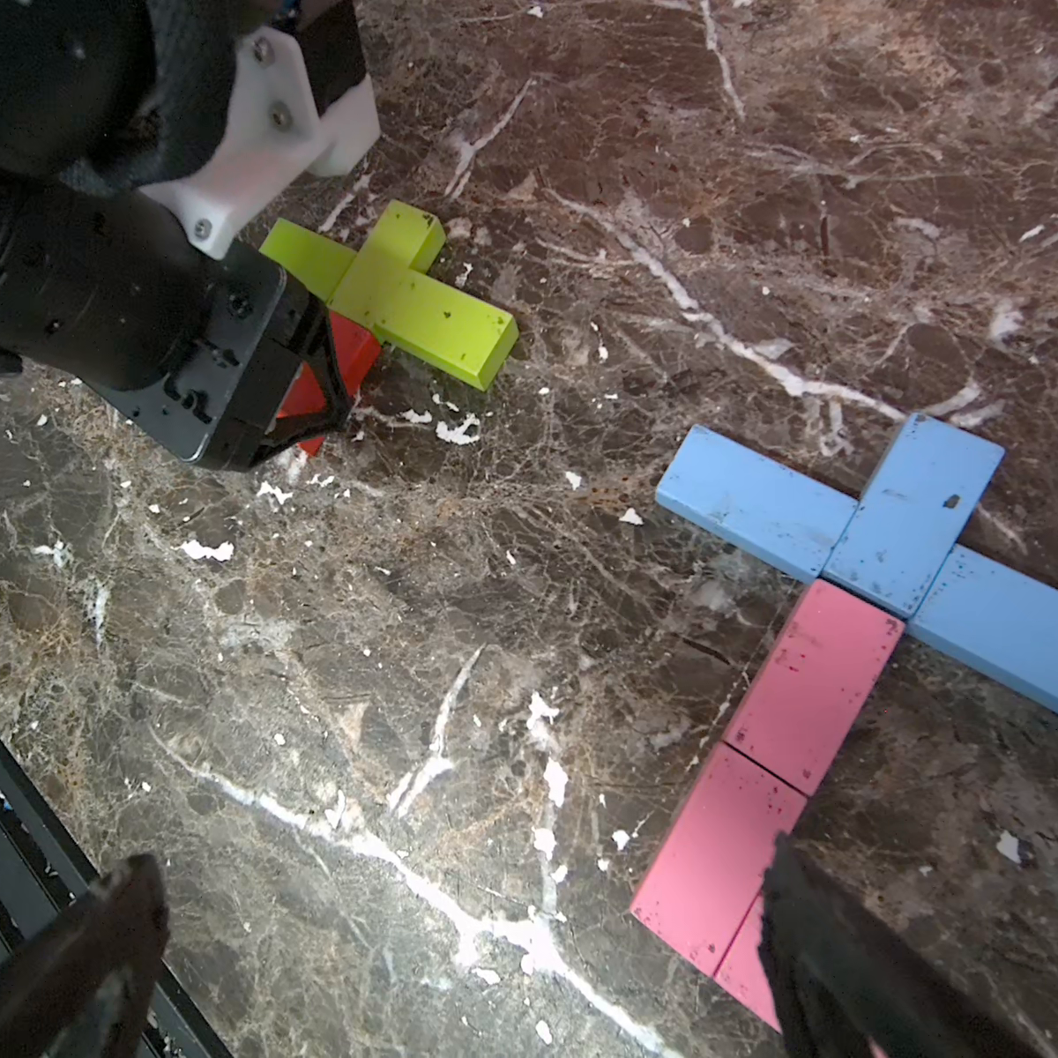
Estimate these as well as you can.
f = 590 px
<question>From the camera's viewpoint, should the red block @ [357, 346] be moved right or left to close the sideways gap to the pink block @ [804, 699]?</question>
<answer>Right.</answer>
<question>If some code reports x(the pink block @ [804, 699]) < x(the red block @ [357, 346]) for this photo, which way across the image, left or right, does its x-axis run?</question>
<answer>Left.</answer>
<question>Suppose a depth sensor's output is colored so far things are bright and near things are dark. Which of the pink block @ [804, 699] or the lime green block @ [316, 258] shows up darker?</question>
<answer>The pink block.</answer>
<question>Suppose someone pokes the lime green block @ [316, 258] so it slides left in the picture; does it go toward the centre or away from the centre of the frame?</question>
<answer>Away from the centre.</answer>
